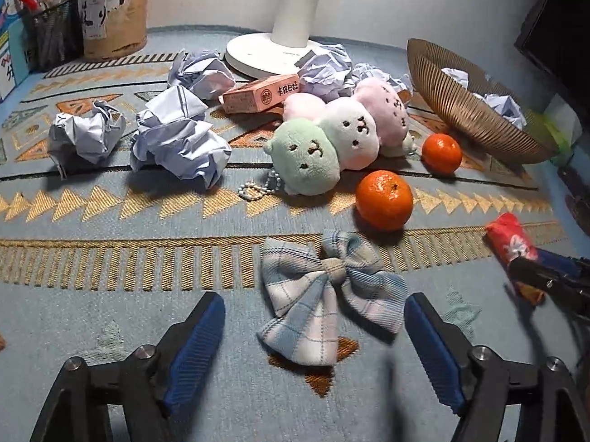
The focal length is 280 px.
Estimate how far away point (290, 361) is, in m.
0.119
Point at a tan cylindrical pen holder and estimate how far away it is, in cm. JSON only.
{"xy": [122, 32], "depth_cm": 22.5}
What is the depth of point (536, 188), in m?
0.317
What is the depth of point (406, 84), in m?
0.278
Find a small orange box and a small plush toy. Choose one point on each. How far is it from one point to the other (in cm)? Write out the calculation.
Small orange box: at (258, 96), depth ≈ 19.1 cm
Small plush toy: at (349, 127), depth ≈ 16.9 cm
Offset in the image plane ≈ 7.2 cm
Depth offset = 19.1 - 16.9 = 2.2 cm
Total distance = √(offset in the image plane² + depth offset²) = √(7.2² + 2.2²) = 7.5 cm
